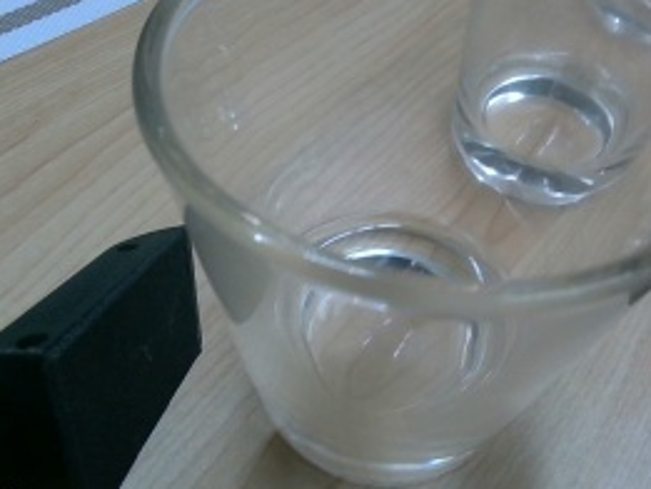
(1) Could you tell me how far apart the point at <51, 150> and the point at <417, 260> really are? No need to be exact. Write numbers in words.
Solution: One hundred sixteen millimetres
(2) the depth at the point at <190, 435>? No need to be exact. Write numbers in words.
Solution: One hundred twenty-four millimetres
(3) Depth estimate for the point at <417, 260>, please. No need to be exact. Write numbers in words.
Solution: One hundred forty-eight millimetres
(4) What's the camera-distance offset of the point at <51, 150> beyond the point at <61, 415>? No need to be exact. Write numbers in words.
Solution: One hundred nine millimetres
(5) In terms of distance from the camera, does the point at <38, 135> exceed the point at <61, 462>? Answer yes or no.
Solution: Yes
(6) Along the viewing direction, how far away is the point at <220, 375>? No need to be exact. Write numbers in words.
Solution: One hundred thirty-one millimetres
